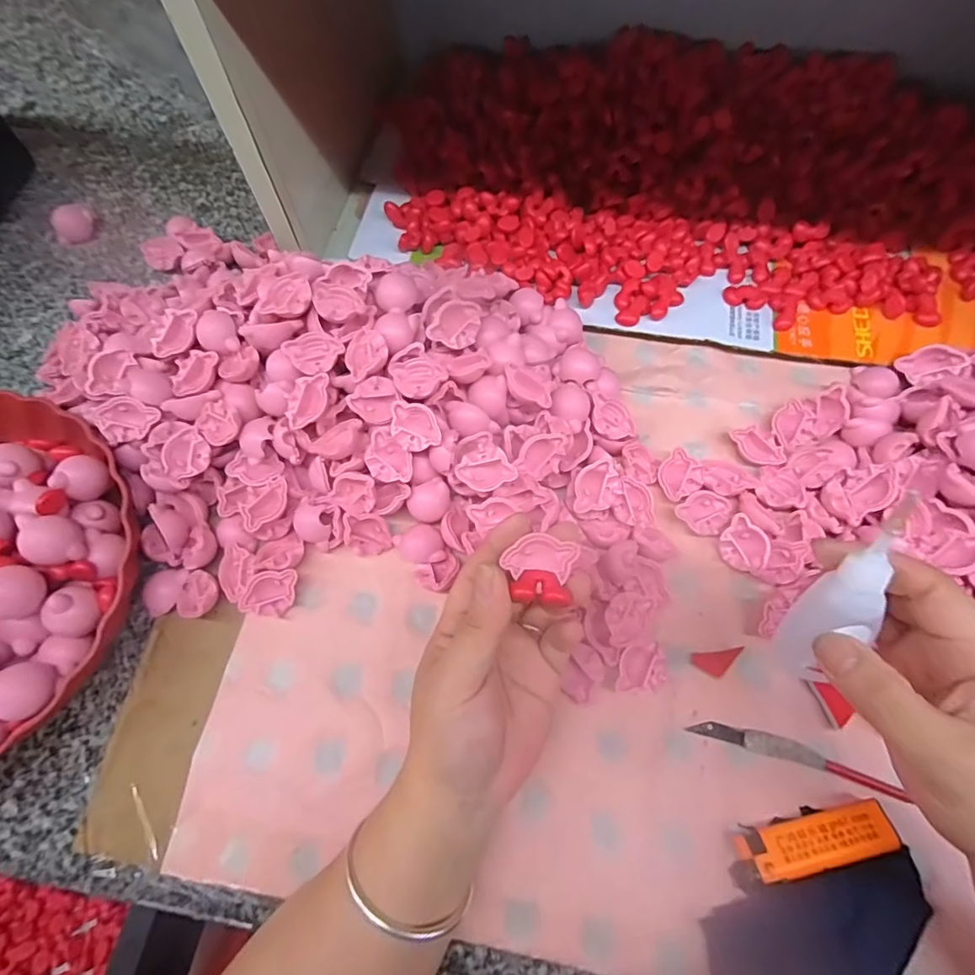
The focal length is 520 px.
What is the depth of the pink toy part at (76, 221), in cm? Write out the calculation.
Edges: (49, 221), (97, 221)
Actual span ≈ 4.3 cm
Apparent span = 97 − 49 = 48 px
Distance from the camera = focal length × actual span / apparent span = 520 × 4.3 / 48 = 46.6 cm
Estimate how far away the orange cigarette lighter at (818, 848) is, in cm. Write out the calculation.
Edges: (732, 871), (893, 824)
Actual span ≈ 8.7 cm
Apparent span = √((893 − 732)² + (871 − 824)²) = 168 px
Distance from the camera = focal length × actual span / apparent span = 520 × 8.7 / 168 = 26.9 cm
